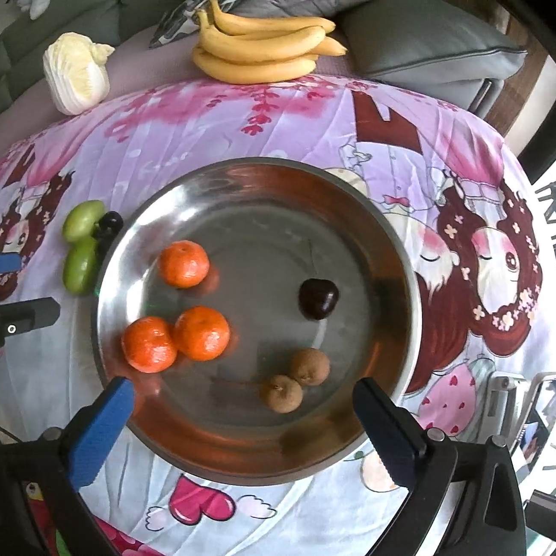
Q1. Suppose a hand passes sideways just in front of the lens, blocking the orange fruit near x=201, y=329 earlier than the dark cherry near x=317, y=296. From which side, right or left, did it enter?
A1. Left

Q2. A gripper sweeps horizontally across the image from the right edge to the left edge. Which does it pass first, the dark cherry near x=317, y=296 or the orange fruit near x=201, y=329?
A2. The dark cherry

